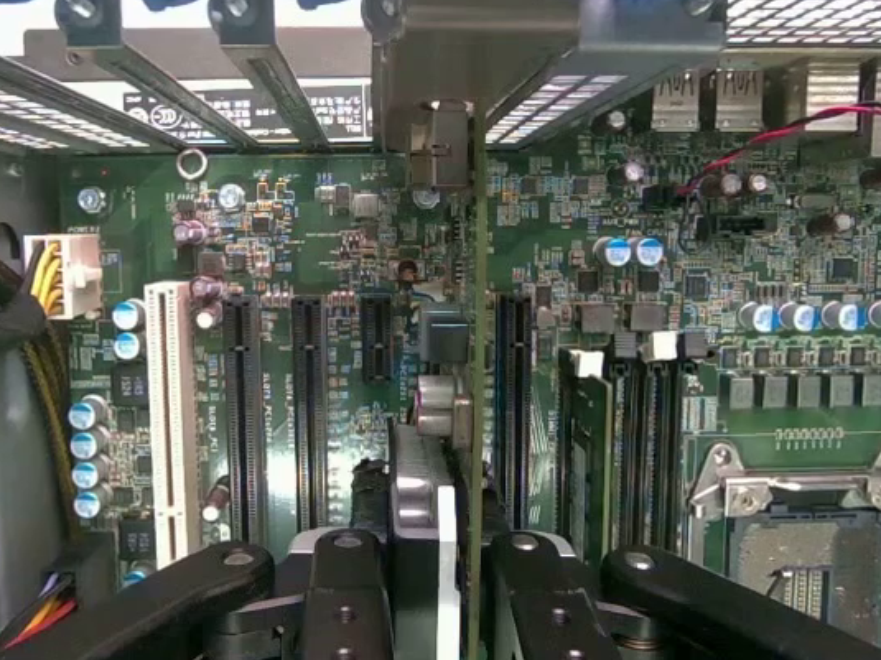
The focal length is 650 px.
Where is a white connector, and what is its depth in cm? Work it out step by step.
Position in the image: (168, 331)
Opposite edges: (151, 425), (197, 423)
Size in pixels = sqrt((197 - 151)^2 + (425 - 423)^2) = 46 px
True size ≈ 1.3 cm
Depth = focal length * true size / size in pixels = 650 * 1.3 / 46 = 18.4 cm
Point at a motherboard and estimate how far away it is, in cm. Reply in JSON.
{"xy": [700, 389], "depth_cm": 20.1}
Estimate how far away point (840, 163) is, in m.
0.20
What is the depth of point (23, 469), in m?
0.18
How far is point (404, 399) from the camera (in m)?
0.20
